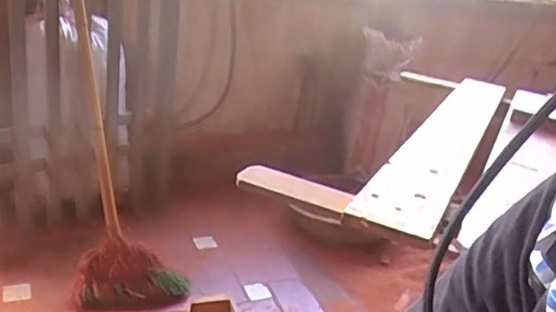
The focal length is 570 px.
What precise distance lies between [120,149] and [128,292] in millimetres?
688

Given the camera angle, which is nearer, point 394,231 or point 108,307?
point 394,231

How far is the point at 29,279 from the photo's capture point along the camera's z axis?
168.3cm

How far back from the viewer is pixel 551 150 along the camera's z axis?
95.9 centimetres

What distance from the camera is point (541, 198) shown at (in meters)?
0.272

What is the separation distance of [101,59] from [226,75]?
0.728 meters

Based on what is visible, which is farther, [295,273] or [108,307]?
[295,273]

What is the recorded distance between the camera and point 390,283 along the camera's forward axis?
1.931 m

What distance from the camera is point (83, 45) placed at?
204.0 cm

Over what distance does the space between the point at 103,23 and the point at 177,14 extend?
0.287m

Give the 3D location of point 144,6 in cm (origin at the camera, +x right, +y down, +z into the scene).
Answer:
(-48.3, -54.1, 204.2)

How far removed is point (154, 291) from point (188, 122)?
989mm

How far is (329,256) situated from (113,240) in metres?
0.834

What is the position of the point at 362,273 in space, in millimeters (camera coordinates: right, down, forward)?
(298, 413, 1986)

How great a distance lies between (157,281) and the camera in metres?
1.641

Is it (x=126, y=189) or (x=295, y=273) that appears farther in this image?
(x=126, y=189)

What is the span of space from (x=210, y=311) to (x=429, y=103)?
1.718 meters

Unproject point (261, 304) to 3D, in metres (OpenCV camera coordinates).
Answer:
(-0.050, 0.459, 1.742)

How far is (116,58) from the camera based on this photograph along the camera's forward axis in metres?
2.028

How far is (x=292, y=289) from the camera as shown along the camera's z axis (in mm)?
1841

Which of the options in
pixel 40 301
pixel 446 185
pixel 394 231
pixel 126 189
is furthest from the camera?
pixel 126 189

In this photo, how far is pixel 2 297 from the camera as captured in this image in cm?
158.8

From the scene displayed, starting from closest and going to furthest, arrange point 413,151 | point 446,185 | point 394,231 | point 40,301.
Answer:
point 394,231
point 446,185
point 413,151
point 40,301
